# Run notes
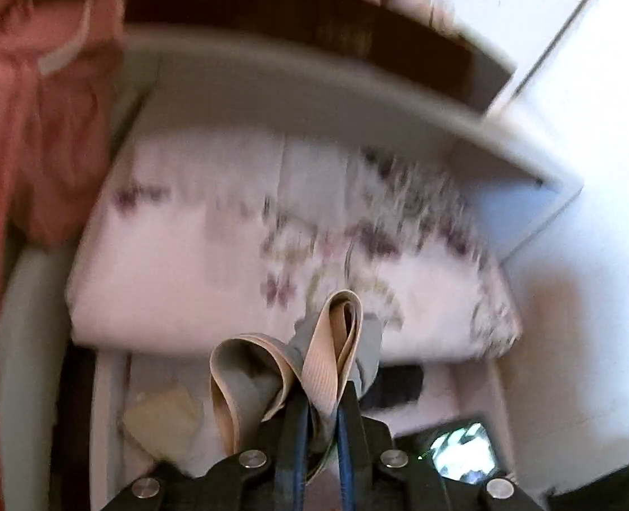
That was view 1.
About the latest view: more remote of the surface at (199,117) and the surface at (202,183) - The surface at (199,117).
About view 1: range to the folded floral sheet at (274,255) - 11 inches.
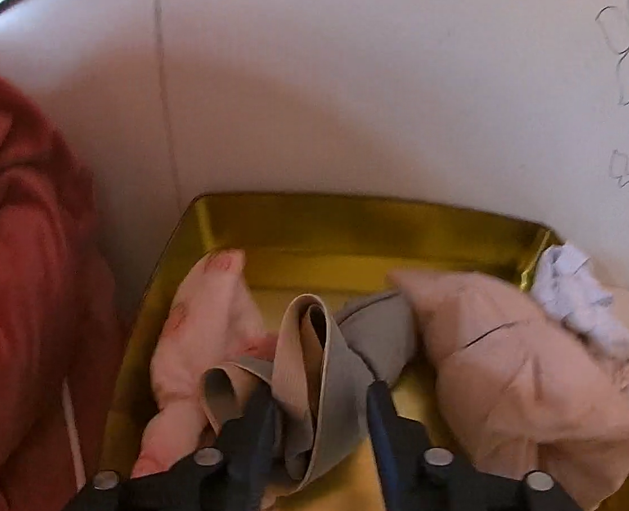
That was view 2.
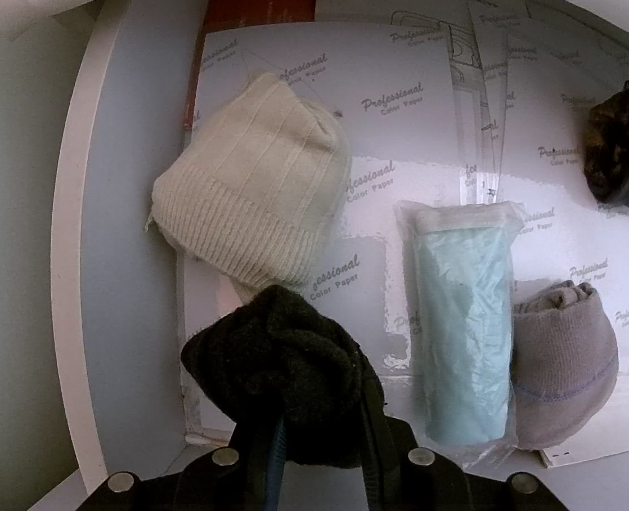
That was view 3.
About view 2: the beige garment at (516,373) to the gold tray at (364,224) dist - 6 inches.
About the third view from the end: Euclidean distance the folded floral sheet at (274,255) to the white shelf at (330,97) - 13 inches.
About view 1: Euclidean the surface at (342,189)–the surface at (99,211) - 10 inches.
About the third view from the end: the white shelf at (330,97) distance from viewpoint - 19 inches.
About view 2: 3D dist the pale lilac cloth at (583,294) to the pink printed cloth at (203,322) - 8 inches.
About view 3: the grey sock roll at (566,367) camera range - 5 inches.
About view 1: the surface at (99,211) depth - 9 inches.
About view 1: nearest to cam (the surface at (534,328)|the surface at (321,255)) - The surface at (321,255).
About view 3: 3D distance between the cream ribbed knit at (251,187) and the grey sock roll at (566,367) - 6 inches.
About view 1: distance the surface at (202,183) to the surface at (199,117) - 5 inches.
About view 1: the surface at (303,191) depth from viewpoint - 14 inches.
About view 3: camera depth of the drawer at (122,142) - 4 inches.
